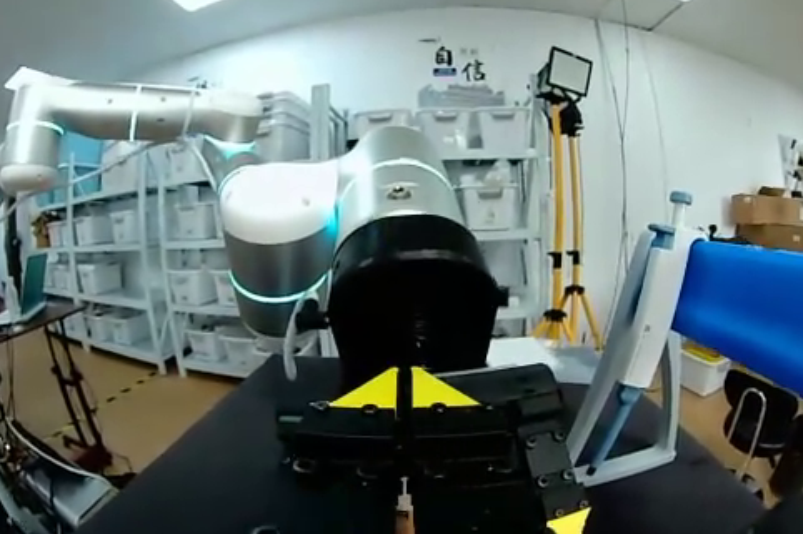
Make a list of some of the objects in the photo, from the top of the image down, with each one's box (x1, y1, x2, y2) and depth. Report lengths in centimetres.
- yellow tripod: [533, 103, 603, 349]; 161.3 cm
- white storage bin: [476, 106, 531, 155]; 172.4 cm
- white storage bin: [348, 110, 420, 138]; 177.0 cm
- white storage bin: [416, 110, 483, 156]; 177.6 cm
- white storage bin: [253, 111, 310, 161]; 183.4 cm
- white storage bin: [458, 161, 518, 231]; 169.5 cm
- white storage bin: [173, 203, 217, 240]; 195.5 cm
- white storage bin: [168, 269, 217, 306]; 192.8 cm
- white storage bin: [210, 269, 237, 308]; 194.1 cm
- white storage bin: [108, 309, 150, 346]; 212.0 cm
- white storage bin: [217, 324, 267, 371]; 191.8 cm
- white storage bin: [187, 328, 227, 363]; 202.1 cm

